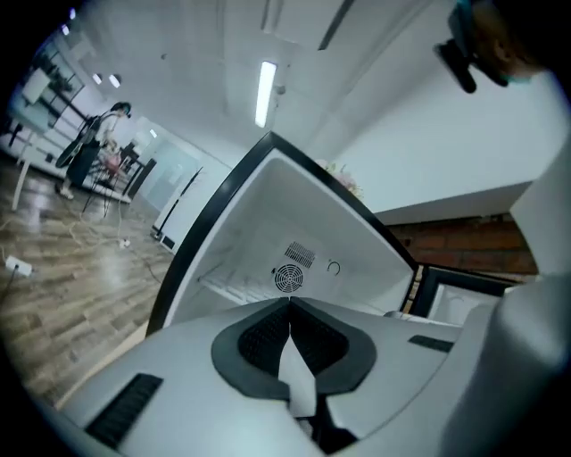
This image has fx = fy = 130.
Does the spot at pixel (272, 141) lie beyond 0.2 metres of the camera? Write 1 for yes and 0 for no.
0
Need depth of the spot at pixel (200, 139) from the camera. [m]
2.66 metres
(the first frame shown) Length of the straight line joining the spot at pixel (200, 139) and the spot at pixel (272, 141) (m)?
3.93 metres
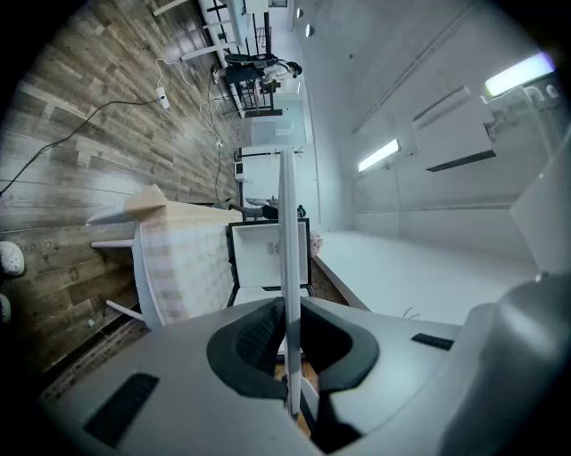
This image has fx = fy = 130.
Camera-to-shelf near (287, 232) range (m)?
0.08 metres
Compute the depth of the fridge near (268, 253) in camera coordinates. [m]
0.82 metres
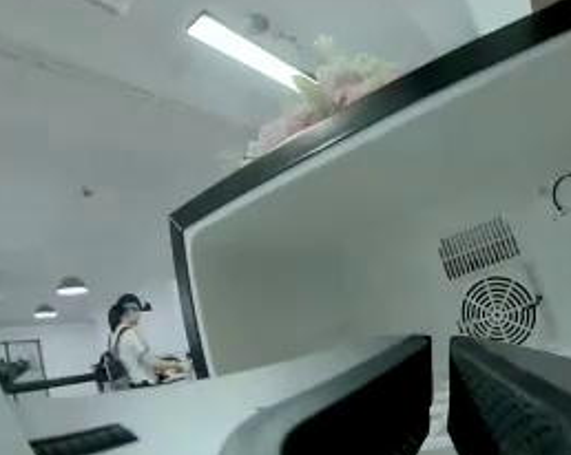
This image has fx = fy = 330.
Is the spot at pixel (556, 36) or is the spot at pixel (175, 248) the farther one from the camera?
the spot at pixel (175, 248)
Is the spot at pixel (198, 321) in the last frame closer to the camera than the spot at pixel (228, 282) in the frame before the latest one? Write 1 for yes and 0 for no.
1
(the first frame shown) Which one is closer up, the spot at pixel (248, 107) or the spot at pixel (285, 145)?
the spot at pixel (285, 145)
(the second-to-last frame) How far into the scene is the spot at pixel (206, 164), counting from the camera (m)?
1.82 metres
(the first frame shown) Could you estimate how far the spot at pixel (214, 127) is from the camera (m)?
2.73 metres
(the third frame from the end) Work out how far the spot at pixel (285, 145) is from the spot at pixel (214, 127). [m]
4.06 metres
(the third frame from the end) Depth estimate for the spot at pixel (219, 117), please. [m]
2.74 metres
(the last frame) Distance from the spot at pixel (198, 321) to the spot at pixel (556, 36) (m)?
0.32 metres
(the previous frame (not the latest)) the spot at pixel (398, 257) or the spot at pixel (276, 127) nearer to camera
the spot at pixel (398, 257)
